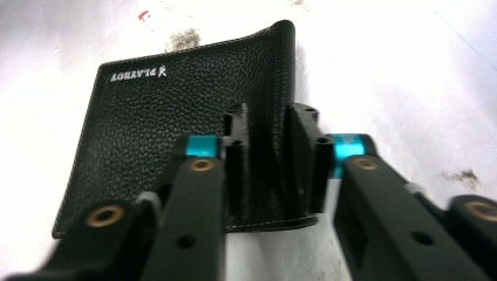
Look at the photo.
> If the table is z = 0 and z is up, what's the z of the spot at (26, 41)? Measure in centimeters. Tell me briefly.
Measured up from the table, the spot at (26, 41) is at 0.0 cm.
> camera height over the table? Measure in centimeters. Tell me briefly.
The camera is 11.1 cm above the table.
